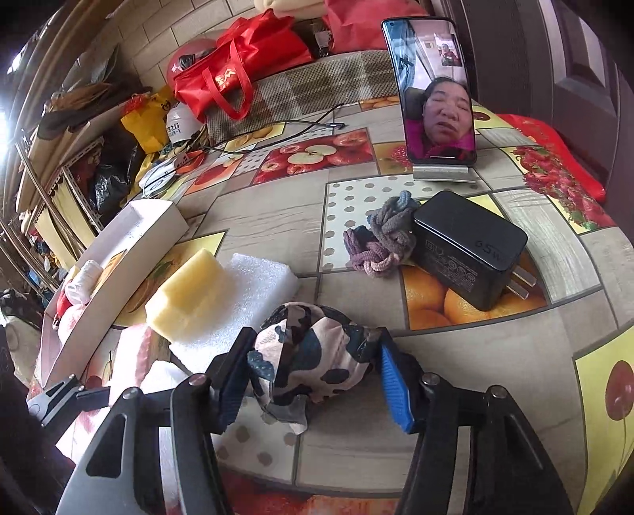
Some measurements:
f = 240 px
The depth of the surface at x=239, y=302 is 6 inches.
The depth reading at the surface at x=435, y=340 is 5 inches.
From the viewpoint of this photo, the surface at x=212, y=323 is 5 inches away.
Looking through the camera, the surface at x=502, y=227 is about 4 inches away.
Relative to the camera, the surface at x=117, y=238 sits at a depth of 14 inches.
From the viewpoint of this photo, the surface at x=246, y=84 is 18 inches away.
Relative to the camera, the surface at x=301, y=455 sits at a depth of 4 inches.
